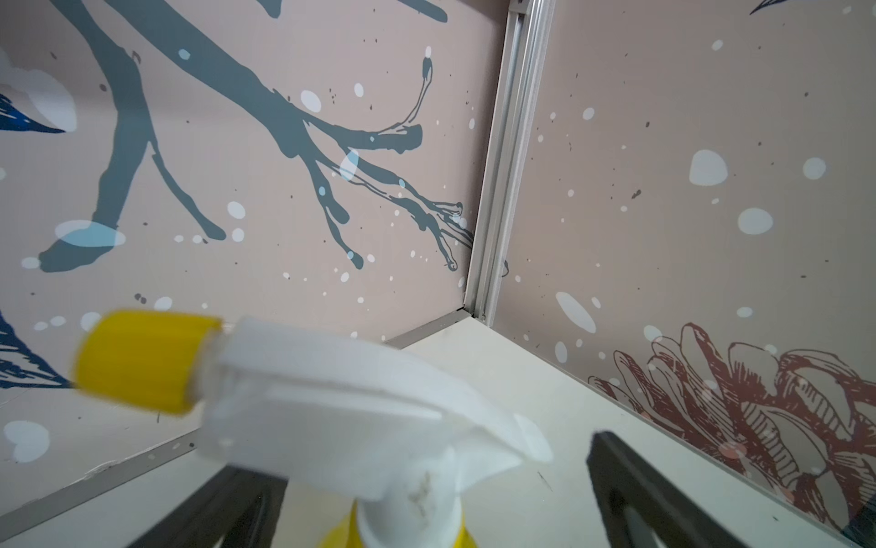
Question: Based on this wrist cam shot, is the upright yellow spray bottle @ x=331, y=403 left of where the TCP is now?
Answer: yes

